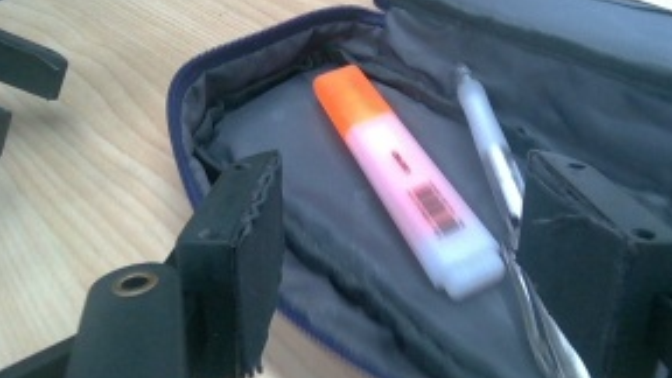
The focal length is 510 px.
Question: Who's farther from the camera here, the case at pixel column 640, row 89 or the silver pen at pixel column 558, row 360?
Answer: the case

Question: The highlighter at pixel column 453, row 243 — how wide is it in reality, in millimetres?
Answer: around 25 mm

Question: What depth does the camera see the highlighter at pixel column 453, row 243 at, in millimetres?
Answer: around 169 mm

